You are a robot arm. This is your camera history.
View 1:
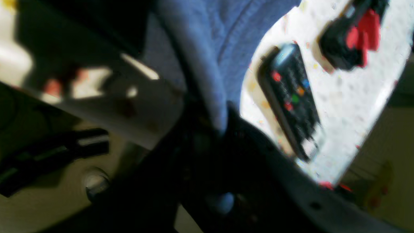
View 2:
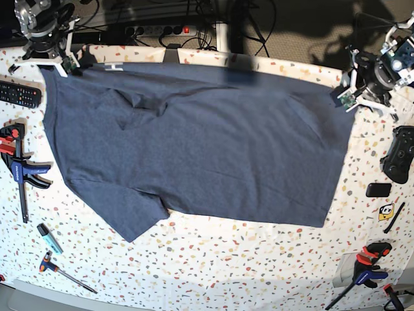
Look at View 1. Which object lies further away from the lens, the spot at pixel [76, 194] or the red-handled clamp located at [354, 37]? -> The spot at pixel [76, 194] is the farther one.
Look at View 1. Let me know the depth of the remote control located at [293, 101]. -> I'd say 0.218 metres.
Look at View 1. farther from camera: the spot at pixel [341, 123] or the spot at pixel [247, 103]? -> The spot at pixel [341, 123] is more distant.
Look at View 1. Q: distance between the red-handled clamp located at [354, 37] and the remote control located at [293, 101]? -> ~0.104 metres
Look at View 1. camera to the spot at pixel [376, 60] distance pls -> Its depth is about 0.360 metres.
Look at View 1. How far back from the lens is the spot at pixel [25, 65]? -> The depth is 0.105 metres.
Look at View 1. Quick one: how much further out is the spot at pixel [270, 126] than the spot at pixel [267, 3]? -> by 0.091 metres
